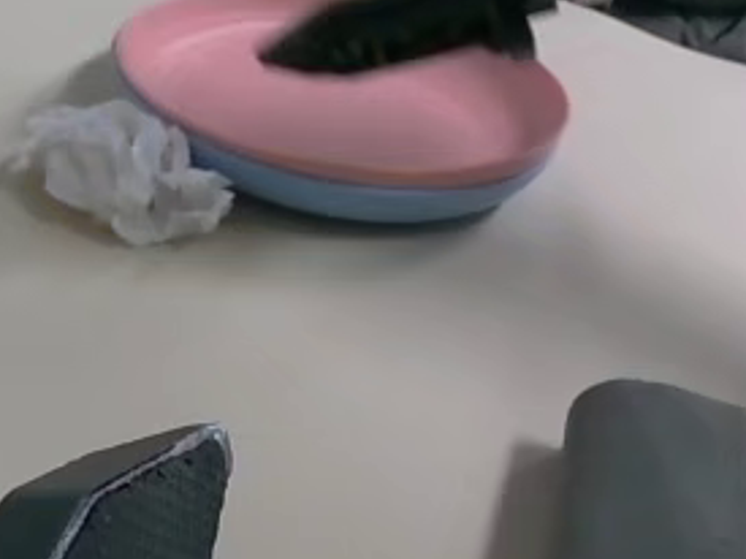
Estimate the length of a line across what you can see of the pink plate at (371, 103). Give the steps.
Physical size: about 18.7 cm
Edge pixels: (131, 22), (540, 160)
Apparent size = sqrt((540 - 131)^2 + (160 - 22)^2) = 432 px
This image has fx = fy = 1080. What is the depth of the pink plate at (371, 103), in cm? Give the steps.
Distance = focal length * physical size / apparent size = 1080 * 18.7 / 432 = 46.8 cm
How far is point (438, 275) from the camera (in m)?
0.402
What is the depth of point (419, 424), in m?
0.332
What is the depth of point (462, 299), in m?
0.394
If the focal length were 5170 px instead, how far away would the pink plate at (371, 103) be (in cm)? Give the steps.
Distance = focal length * physical size / apparent size = 5170 * 18.7 / 432 = 223.8 cm
